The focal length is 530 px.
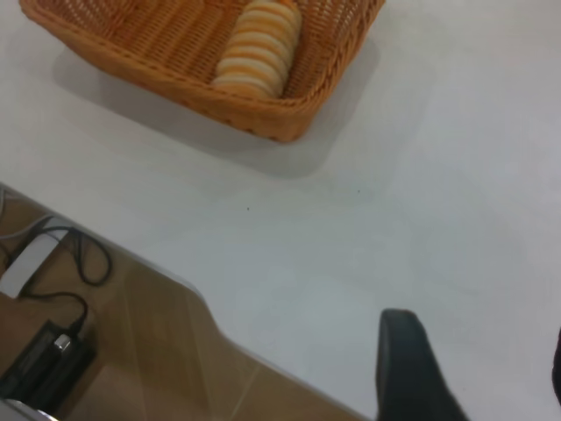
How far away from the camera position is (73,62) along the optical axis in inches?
21.96

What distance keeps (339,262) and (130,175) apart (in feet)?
0.69

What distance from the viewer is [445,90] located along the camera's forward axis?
0.55 meters

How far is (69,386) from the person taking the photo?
1.22 m

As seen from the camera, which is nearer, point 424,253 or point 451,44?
point 424,253

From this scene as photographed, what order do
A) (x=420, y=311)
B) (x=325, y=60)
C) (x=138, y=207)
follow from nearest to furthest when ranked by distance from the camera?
(x=420, y=311) < (x=138, y=207) < (x=325, y=60)

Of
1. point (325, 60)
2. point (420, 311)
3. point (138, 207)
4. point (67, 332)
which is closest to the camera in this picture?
point (420, 311)

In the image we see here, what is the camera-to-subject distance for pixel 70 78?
1.800ft

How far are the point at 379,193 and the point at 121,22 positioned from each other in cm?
32.5

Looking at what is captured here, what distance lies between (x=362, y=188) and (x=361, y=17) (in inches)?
5.80

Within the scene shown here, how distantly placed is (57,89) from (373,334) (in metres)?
0.39

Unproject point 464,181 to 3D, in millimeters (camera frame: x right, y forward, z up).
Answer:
(174, 497, 31)

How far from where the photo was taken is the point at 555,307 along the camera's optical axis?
442 mm

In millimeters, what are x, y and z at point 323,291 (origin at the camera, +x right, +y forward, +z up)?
(40, 446, -64)

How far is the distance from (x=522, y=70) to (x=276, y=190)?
29.4 cm

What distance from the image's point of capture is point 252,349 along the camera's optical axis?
424mm

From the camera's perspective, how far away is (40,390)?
3.825ft

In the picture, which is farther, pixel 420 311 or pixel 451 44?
pixel 451 44

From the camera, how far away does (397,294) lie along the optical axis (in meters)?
0.45

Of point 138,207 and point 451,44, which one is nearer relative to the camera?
point 138,207

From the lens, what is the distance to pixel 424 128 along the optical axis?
0.52 meters

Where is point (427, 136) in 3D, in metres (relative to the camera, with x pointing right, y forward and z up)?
(0.147, 0.520, 0.076)

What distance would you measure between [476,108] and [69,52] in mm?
422
